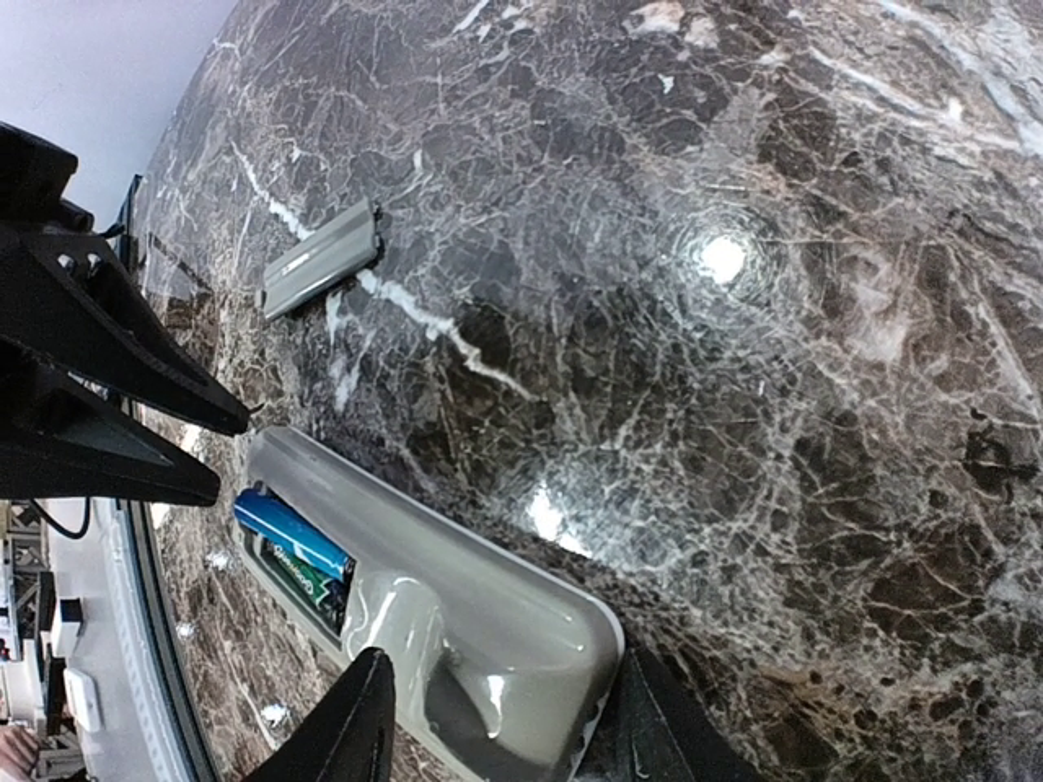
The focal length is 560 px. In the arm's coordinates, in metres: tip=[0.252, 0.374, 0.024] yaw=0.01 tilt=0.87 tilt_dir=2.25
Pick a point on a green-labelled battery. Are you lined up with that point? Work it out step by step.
Green-labelled battery: pixel (323, 590)
Going straight down, the gripper lands at: (508, 675)
Offset right in the image ≈ -0.054 m
Offset up in the image ≈ 0.011 m
Image right, in the arm's axes = (cos(yaw), sin(yaw)) = (cos(0.01), sin(0.01)) = (1.000, 0.010)
Image up, in the arm's axes = (-sin(yaw), cos(yaw)) = (-0.010, 1.000)
Move = offset right * image right + offset up * image up = -0.054 * (1.000, 0.010) + 0.011 * (-0.010, 1.000) = (-0.054, 0.010) m
Target = tip + move = (0.252, 0.374) + (-0.054, 0.010) = (0.198, 0.384) m
Length of the move = sqrt((-0.054)^2 + 0.010^2) = 0.055 m
Lined up (within 0.02 m)? 0.055 >= 0.02, so no
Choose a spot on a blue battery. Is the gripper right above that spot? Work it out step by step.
Blue battery: pixel (263, 514)
Going straight down, the gripper lands at: (508, 675)
Offset right in the image ≈ -0.074 m
Offset up in the image ≈ 0.029 m
Image right, in the arm's axes = (cos(yaw), sin(yaw)) = (cos(0.01), sin(0.01)) = (1.000, 0.010)
Image up, in the arm's axes = (-sin(yaw), cos(yaw)) = (-0.010, 1.000)
Move = offset right * image right + offset up * image up = -0.074 * (1.000, 0.010) + 0.029 * (-0.010, 1.000) = (-0.074, 0.028) m
Target = tip + move = (0.252, 0.374) + (-0.074, 0.028) = (0.178, 0.402) m
Length of the move = sqrt((-0.074)^2 + 0.028^2) = 0.079 m
Lined up (within 0.02 m)? 0.079 >= 0.02, so no
